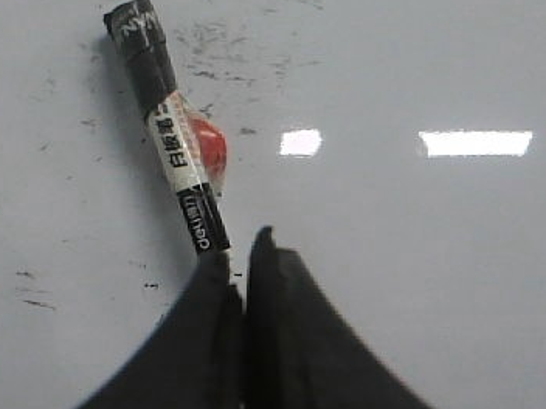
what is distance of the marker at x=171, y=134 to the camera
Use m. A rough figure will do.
Looks like 0.30 m.
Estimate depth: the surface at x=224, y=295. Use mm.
Close to 112 mm.
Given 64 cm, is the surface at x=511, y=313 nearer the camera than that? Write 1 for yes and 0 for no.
1
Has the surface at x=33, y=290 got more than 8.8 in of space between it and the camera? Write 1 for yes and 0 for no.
1
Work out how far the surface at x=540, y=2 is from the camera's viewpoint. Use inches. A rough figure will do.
Looks like 13 in.
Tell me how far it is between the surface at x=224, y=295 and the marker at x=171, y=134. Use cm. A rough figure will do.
That's roughly 19 cm.
